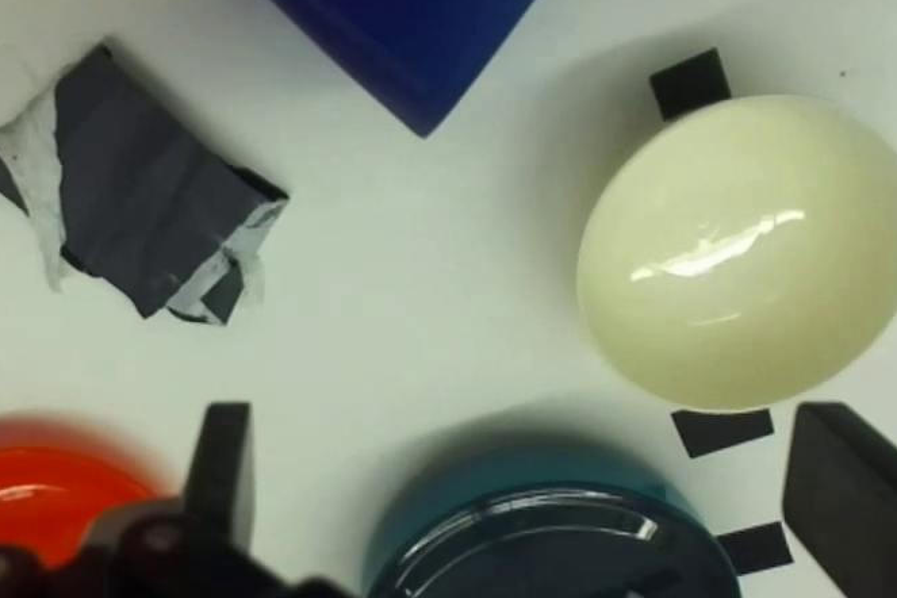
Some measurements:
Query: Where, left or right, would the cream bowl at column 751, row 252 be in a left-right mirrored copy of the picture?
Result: left
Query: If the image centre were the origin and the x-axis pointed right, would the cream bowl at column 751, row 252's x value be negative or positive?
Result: positive
